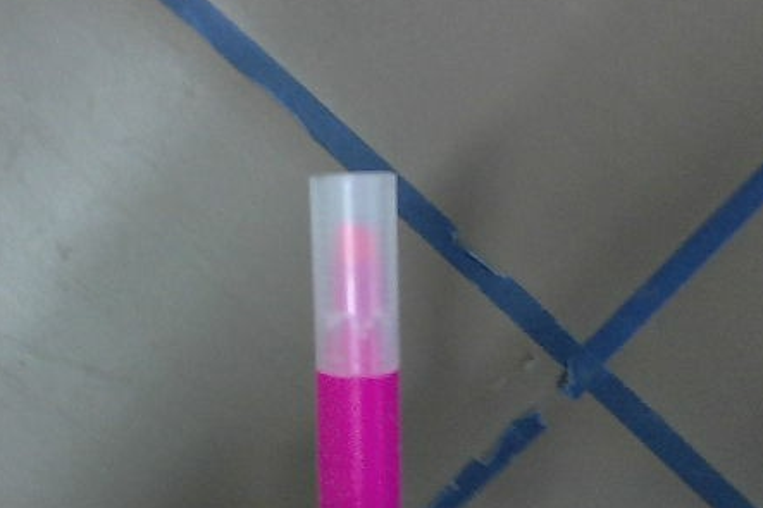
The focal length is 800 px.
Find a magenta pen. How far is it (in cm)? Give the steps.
Pixel: (355, 291)
Endpoints: (319, 439), (398, 437)
Size in the image = √((398 - 319)² + (439 - 437)²) = 79 px
Actual size ≈ 1.5 cm
Distance = focal length · actual size / size in the image = 800 · 1.5 / 79 = 15.2 cm
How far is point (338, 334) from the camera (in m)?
0.151
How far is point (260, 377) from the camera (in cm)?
25.2
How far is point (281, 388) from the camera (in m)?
0.253
